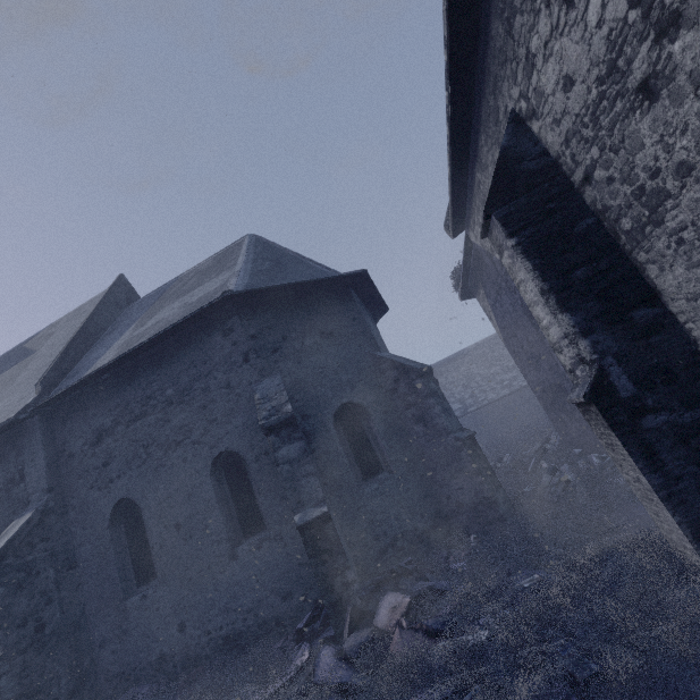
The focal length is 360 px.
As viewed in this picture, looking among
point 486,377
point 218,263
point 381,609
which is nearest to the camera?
point 381,609

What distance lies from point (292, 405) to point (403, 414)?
2867 millimetres

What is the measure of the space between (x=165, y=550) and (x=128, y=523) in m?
1.36

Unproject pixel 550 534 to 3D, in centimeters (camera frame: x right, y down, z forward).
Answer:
(330, 304, 600)

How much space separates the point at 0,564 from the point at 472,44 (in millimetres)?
12465

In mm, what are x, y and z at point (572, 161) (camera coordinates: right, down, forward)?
(2590, -2195, 4180)

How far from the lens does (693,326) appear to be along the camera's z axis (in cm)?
368

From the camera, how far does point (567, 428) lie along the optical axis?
39.4 ft

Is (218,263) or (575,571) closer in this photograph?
(575,571)

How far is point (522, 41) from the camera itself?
13.0ft

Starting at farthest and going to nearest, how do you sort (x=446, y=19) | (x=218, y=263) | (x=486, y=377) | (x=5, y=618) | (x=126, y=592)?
(x=486, y=377), (x=218, y=263), (x=126, y=592), (x=5, y=618), (x=446, y=19)

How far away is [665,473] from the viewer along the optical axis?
12.0 ft

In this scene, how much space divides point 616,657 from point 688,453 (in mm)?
2021

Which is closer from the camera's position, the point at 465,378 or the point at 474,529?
the point at 474,529

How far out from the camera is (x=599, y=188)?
398 cm

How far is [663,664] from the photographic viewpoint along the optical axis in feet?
9.16

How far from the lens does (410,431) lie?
898cm

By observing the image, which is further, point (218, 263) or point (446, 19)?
point (218, 263)

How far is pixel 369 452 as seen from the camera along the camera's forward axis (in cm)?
859

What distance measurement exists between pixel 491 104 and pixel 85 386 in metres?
11.1

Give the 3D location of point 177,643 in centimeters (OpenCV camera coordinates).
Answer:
(-359, 612, 768)

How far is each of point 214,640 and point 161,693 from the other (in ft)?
4.73

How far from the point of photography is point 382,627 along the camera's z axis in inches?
207
